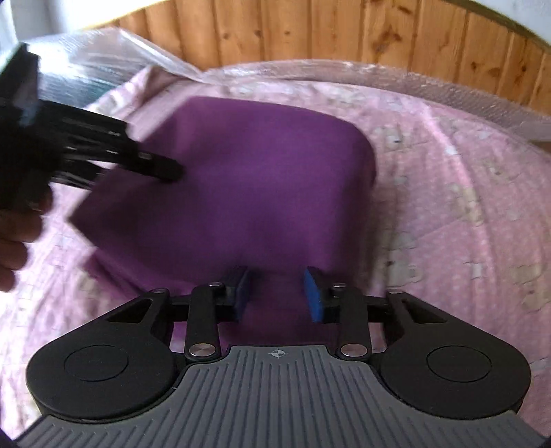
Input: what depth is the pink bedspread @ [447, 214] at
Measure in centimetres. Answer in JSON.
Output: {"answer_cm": 23.0}
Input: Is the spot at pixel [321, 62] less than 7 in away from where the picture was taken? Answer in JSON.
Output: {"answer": false}
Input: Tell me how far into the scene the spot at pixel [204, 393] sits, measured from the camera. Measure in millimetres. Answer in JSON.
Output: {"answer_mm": 45}
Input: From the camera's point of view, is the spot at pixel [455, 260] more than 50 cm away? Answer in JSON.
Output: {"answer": false}
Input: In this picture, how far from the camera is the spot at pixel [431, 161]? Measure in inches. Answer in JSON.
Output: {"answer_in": 10.9}
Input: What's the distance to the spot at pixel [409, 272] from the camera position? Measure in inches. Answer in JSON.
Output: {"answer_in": 7.8}
